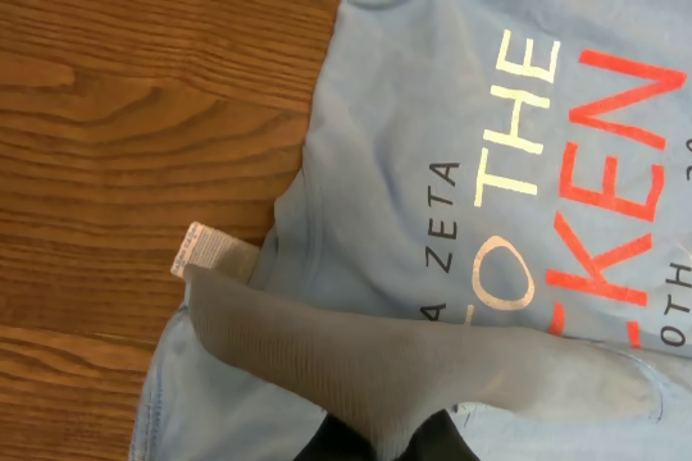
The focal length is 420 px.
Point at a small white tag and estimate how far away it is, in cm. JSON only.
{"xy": [212, 250], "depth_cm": 19.7}
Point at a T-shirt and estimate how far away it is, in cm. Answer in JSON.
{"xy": [545, 187], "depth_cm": 21.5}
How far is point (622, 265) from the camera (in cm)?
21.7
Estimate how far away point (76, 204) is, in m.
0.192
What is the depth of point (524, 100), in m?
0.218
